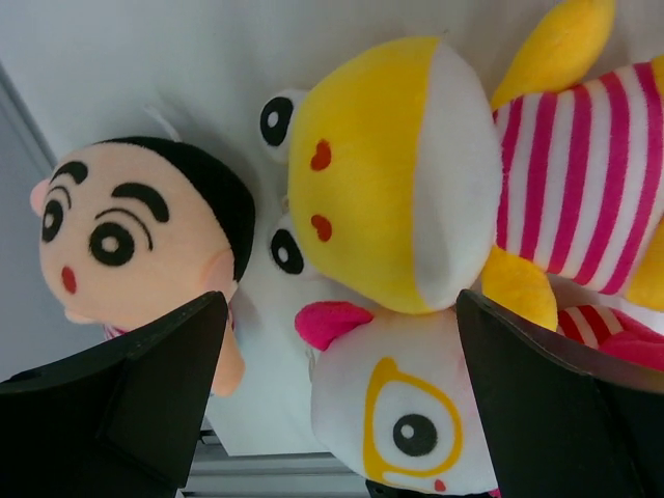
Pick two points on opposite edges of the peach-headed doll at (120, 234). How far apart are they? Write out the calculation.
Actual span: about 10.9 cm
Endpoints: (40, 259), (249, 195)
Span in the image = sqrt((249 - 40)^2 + (259 - 195)^2) = 219 px
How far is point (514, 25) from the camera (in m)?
0.18
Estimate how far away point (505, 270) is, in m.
0.17
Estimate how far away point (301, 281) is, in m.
0.27
